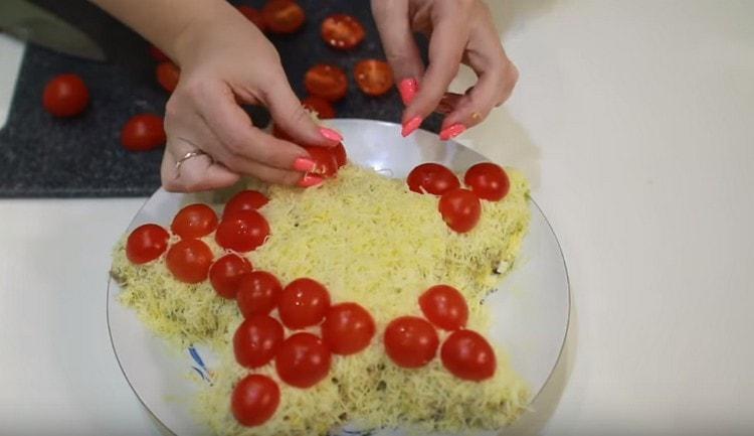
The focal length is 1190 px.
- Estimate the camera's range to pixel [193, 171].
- 0.633 meters
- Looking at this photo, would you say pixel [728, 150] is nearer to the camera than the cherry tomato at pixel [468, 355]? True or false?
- false
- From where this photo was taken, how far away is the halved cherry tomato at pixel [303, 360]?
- 0.582 meters
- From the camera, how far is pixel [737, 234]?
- 0.713 meters
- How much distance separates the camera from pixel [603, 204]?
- 0.723 meters
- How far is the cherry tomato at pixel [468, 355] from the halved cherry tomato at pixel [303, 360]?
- 0.081 meters
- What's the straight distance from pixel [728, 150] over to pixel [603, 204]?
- 0.097 meters
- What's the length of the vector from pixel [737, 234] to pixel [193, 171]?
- 0.324 meters
